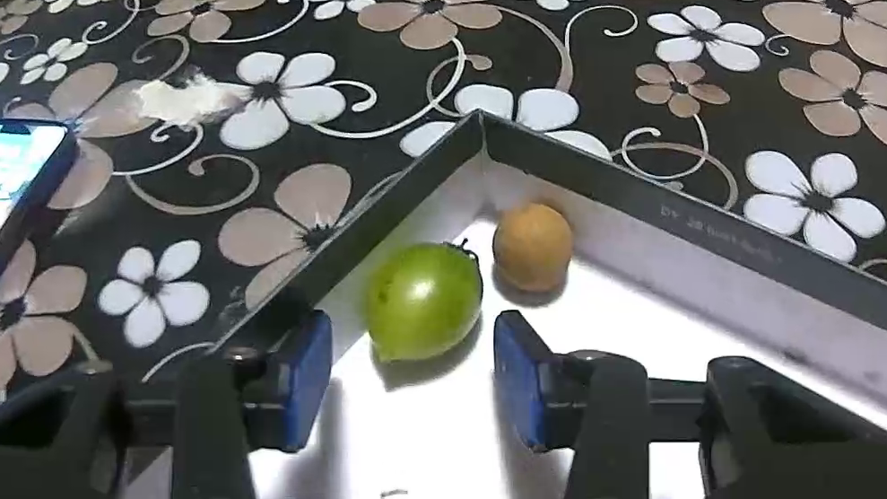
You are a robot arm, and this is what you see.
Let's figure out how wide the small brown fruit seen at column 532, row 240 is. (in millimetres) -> 23 mm
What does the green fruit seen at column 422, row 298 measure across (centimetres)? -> 3.1 cm
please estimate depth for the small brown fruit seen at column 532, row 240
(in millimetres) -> 188 mm
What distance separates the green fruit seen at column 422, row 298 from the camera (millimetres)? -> 172 mm
